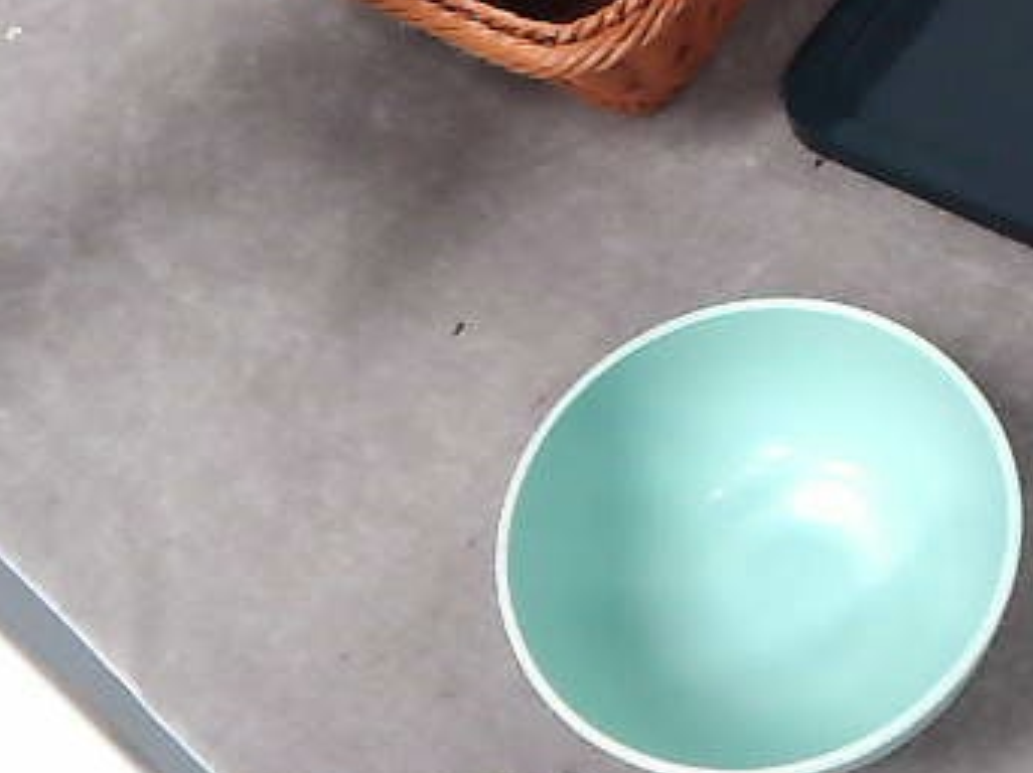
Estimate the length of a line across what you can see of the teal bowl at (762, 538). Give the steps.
Actual span ≈ 12.3 cm
Edges: (496, 542), (1019, 542)
Span in the image = 1019 - 496 = 523 px
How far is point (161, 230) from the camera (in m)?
0.508
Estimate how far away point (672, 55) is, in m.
0.420
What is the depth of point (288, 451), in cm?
44.1
